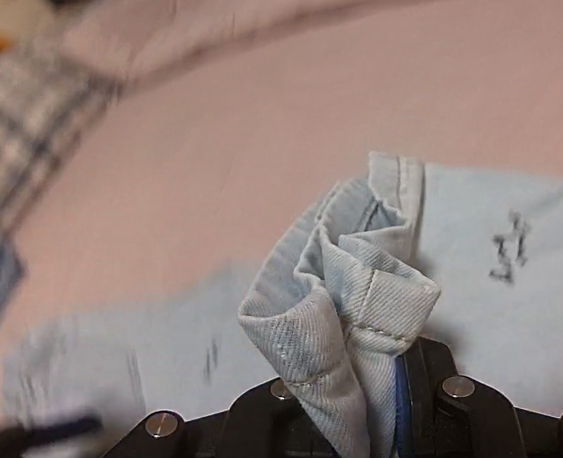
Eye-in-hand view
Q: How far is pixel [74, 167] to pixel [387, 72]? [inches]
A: 22.7 in.
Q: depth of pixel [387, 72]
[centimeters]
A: 41.7 cm.
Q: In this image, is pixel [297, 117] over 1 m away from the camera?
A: Nope.
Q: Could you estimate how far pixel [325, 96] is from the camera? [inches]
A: 17.2 in.
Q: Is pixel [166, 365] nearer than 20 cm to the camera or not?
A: Nope.
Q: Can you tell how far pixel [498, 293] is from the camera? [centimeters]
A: 20.0 cm.
